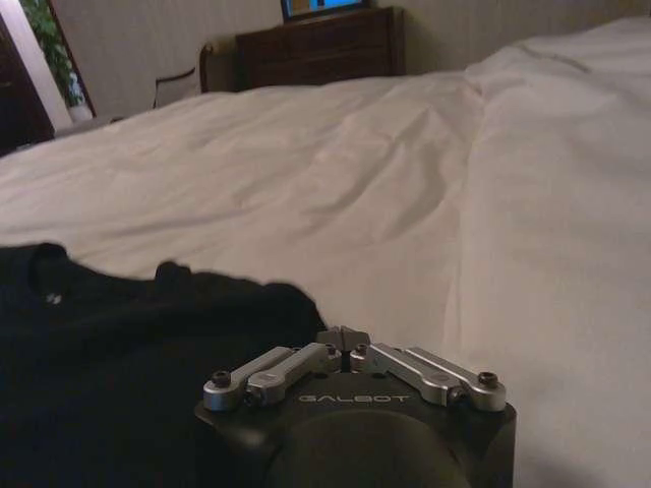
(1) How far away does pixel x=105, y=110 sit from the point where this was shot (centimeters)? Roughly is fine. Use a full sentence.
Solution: Pixel x=105, y=110 is at a depth of 412 cm.
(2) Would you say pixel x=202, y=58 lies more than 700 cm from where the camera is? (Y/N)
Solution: N.
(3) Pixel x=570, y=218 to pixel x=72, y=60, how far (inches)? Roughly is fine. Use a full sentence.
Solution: distance from pixel x=570, y=218 to pixel x=72, y=60 is roughly 193 in
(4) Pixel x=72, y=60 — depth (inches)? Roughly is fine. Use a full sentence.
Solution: The depth of pixel x=72, y=60 is 155 in.
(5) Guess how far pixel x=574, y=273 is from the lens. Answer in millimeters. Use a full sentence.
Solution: Pixel x=574, y=273 is at a depth of 173 mm.
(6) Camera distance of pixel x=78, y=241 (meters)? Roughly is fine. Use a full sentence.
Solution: Pixel x=78, y=241 has a depth from the camera of 0.46 m.
